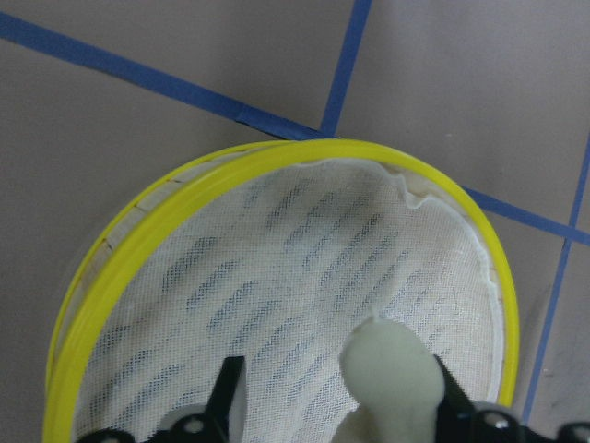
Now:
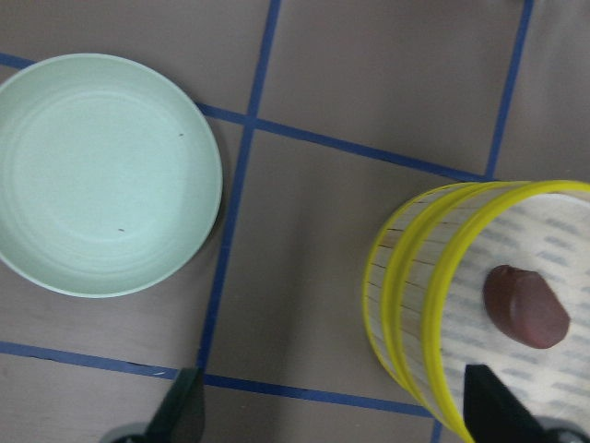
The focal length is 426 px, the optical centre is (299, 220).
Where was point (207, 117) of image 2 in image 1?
out of view
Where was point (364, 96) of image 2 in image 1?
out of view
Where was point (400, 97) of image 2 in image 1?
out of view
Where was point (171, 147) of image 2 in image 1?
out of view
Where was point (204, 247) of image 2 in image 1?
out of view
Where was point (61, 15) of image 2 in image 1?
out of view
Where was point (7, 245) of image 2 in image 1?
out of view
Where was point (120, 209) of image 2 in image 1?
out of view
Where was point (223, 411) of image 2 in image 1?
out of view
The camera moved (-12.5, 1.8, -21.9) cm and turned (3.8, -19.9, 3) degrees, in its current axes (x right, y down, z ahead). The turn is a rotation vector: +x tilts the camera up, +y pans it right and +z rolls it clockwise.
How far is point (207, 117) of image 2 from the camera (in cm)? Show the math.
Match in image 1: out of view, so can't triangulate
Depth by eye ≈ 40.0 cm
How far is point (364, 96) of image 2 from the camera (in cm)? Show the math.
Match in image 1: out of view, so can't triangulate
Depth by eye ≈ 42.0 cm
